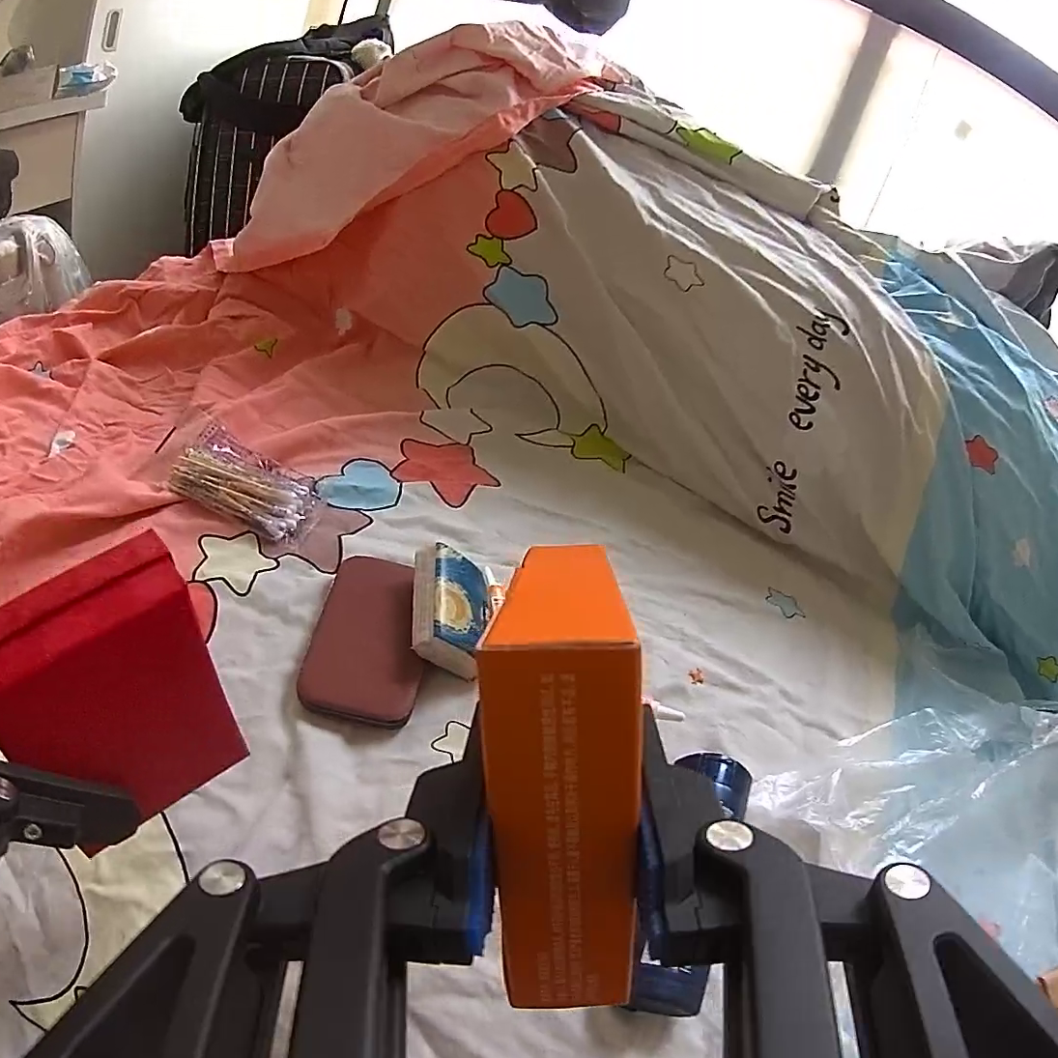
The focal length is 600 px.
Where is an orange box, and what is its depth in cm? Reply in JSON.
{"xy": [559, 761], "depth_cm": 8.0}
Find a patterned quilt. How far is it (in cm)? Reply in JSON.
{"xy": [705, 296], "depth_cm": 43.7}
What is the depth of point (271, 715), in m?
0.261
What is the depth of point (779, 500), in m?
0.469
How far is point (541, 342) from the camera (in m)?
0.494
